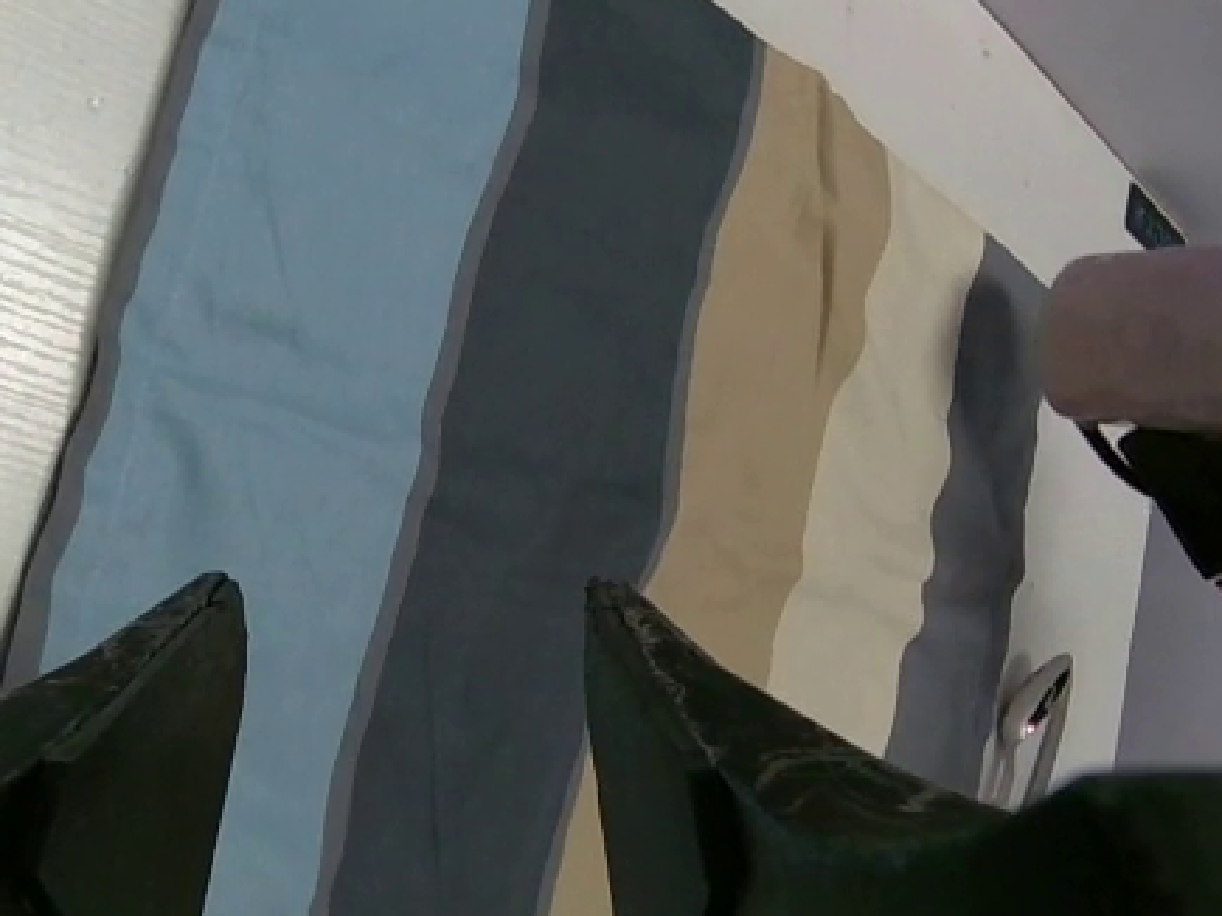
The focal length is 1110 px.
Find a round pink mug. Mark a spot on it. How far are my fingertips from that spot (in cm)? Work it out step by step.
Where the fingertips would meet: pixel (411, 604), depth ~ 14.9 cm
Round pink mug: pixel (1167, 341), depth ~ 48.8 cm
Forward = object depth - fingertip depth = 48.8 - 14.9 = 33.9 cm
Right of the fingertips ~ 32.5 cm
Down from the fingertips ~ -7.9 cm
Total distance = sqrt(forward**2 + right**2 + down**2) = sqrt(33.9**2 + 32.5**2 + (-7.9)**2) = 47.6 cm
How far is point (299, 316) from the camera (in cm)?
33.8
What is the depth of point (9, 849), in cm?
7.2
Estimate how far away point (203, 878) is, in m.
0.124
